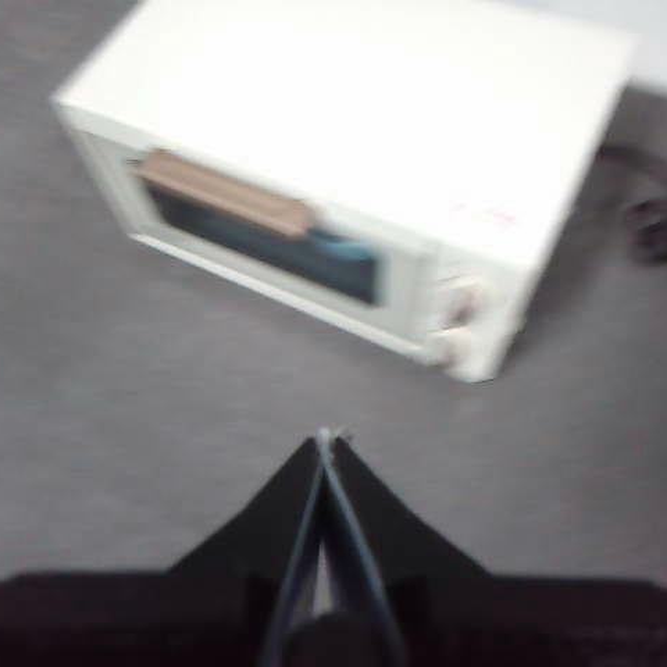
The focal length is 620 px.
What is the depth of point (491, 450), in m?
0.52
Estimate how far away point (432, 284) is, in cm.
42.1
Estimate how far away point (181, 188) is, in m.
0.42
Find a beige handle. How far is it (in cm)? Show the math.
Location: (285, 216)
Edge pixels: (142, 162), (312, 226)
Size in the image = √((312 − 142)² + (226 − 162)²) = 182 px
Physical size ≈ 12.8 cm
Distance = focal length × physical size ÷ size in the image = 620 × 12.8 ÷ 182 = 43.6 cm
